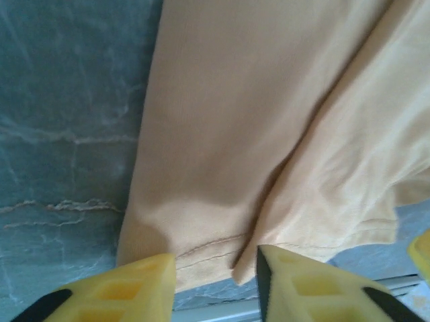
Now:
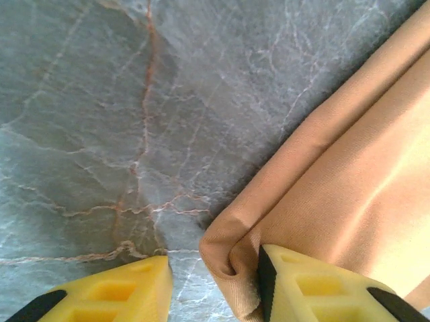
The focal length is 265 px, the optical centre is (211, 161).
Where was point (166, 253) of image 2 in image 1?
moved
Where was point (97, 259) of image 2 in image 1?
moved
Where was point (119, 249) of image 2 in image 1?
moved
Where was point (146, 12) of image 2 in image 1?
out of view
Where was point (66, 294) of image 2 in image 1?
on the gripper
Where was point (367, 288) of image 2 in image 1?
on the gripper
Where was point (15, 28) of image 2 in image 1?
out of view
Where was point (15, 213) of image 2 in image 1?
out of view
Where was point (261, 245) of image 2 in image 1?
on the gripper
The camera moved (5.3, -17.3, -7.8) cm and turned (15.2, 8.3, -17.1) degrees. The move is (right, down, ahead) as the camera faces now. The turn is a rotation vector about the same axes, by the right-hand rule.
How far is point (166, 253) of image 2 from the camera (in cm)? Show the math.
In image 1: it moved, so can't triangulate
Depth by eye ≈ 8.9 cm
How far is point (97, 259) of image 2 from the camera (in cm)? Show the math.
In image 1: it moved, so can't triangulate
Depth by eye ≈ 8.0 cm
